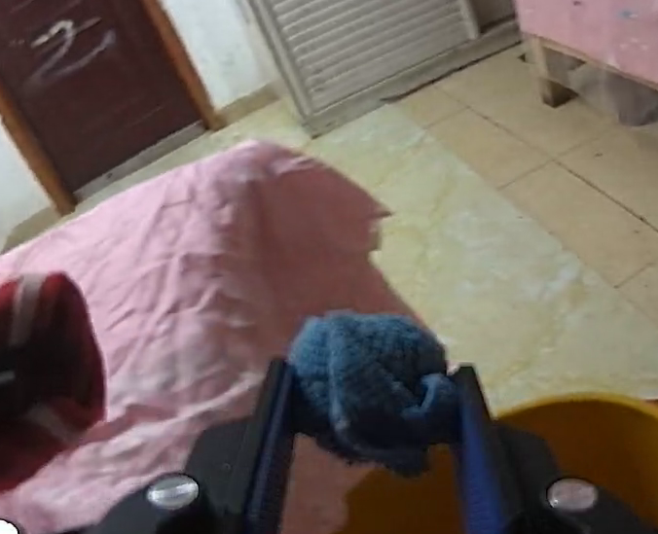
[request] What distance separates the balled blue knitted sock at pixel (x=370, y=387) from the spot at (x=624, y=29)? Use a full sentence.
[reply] In the real scene, the balled blue knitted sock at pixel (x=370, y=387) and the spot at (x=624, y=29) are separated by 140.8 cm, point to point.
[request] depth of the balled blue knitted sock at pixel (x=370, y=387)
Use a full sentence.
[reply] The range from the camera to the balled blue knitted sock at pixel (x=370, y=387) is 10.5 cm.
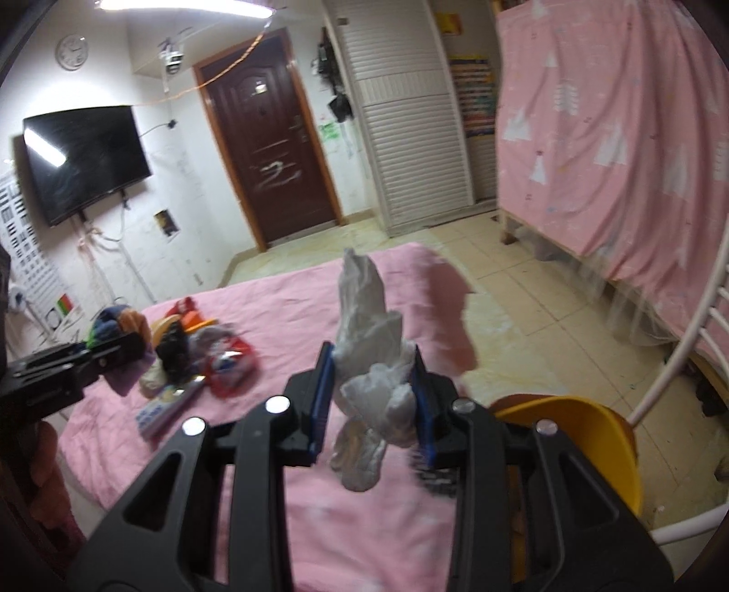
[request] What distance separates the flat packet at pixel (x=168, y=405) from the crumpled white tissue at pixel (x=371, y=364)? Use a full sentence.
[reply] In the real scene, the flat packet at pixel (x=168, y=405) and the crumpled white tissue at pixel (x=371, y=364) are separated by 25.0 cm, point to point.
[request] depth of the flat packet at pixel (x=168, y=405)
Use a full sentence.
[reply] The range from the camera to the flat packet at pixel (x=168, y=405) is 21.3 cm.
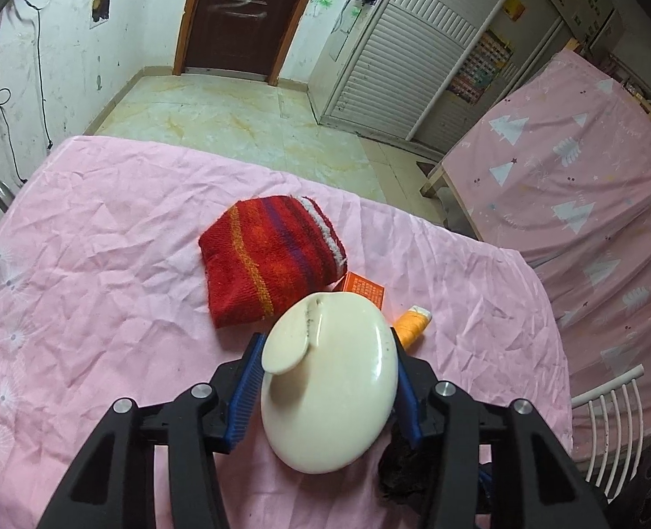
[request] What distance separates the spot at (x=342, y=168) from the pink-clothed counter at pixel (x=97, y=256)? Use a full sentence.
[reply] In the real scene, the spot at (x=342, y=168) and the pink-clothed counter at pixel (x=97, y=256) are separated by 158.7 cm, point to point.
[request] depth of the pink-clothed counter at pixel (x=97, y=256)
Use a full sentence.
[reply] The range from the camera to the pink-clothed counter at pixel (x=97, y=256) is 11.5 cm.
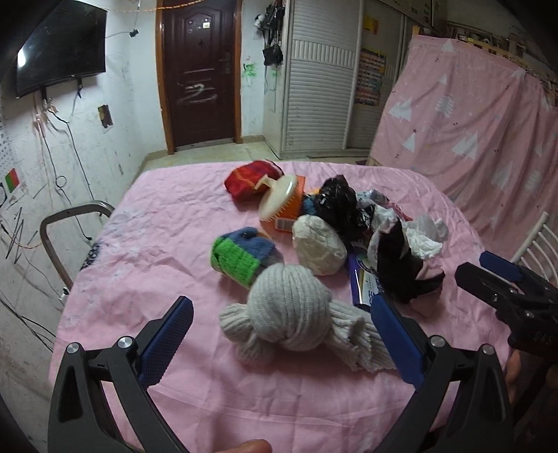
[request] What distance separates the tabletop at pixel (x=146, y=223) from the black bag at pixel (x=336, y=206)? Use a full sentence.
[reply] In the real scene, the tabletop at pixel (x=146, y=223) and the black bag at pixel (x=336, y=206) are separated by 22.2 cm, point to point.
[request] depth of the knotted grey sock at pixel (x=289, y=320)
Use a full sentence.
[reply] The range from the camera to the knotted grey sock at pixel (x=289, y=320) is 11.3 cm.
